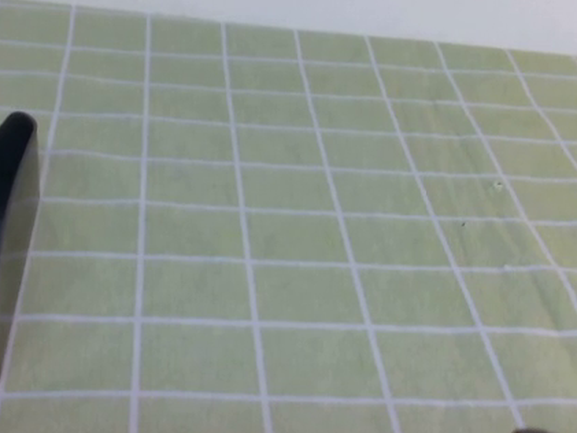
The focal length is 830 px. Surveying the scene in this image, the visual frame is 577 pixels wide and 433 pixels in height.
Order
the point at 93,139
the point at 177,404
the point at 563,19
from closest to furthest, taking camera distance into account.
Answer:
the point at 177,404
the point at 93,139
the point at 563,19

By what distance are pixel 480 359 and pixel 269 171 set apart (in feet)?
0.540

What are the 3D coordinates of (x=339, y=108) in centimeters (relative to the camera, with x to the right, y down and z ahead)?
(3.3, -7.1, 55.5)

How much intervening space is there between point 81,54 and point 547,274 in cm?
32.2

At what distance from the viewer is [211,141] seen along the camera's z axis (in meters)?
0.498

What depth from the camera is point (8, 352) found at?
1.140 ft

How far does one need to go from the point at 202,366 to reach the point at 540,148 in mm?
310

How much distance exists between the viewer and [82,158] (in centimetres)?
46.1

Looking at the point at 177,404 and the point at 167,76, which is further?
the point at 167,76

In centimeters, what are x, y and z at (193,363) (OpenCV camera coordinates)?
(-4.1, 6.4, 35.6)

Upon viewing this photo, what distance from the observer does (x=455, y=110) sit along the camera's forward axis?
584 millimetres

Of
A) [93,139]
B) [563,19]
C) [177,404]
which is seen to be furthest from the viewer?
[563,19]

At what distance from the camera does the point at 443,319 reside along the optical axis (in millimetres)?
410

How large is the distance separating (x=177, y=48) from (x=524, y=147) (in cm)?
24.2

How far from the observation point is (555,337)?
1.356ft

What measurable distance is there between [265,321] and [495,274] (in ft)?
0.443

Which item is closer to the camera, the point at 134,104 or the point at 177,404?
the point at 177,404

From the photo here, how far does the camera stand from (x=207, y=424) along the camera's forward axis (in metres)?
0.333

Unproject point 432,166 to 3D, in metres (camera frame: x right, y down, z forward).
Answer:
(0.088, -0.030, 0.520)

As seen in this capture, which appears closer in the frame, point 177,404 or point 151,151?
point 177,404

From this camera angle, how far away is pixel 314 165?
1.632ft

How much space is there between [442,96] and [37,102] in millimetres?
276

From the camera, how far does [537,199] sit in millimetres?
514
